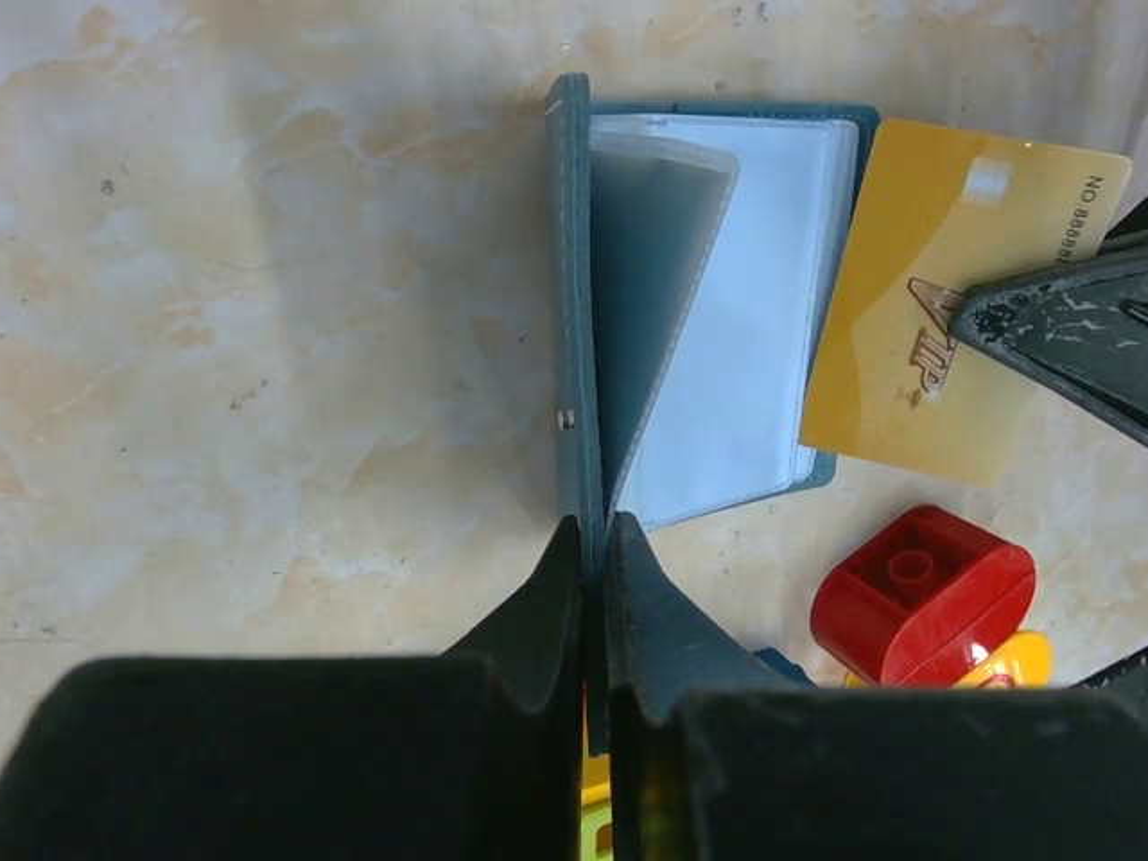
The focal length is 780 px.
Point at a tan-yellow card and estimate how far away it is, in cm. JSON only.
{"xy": [987, 207], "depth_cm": 17.9}
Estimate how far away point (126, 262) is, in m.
0.14
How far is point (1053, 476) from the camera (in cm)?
28.0
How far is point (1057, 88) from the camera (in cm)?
22.5
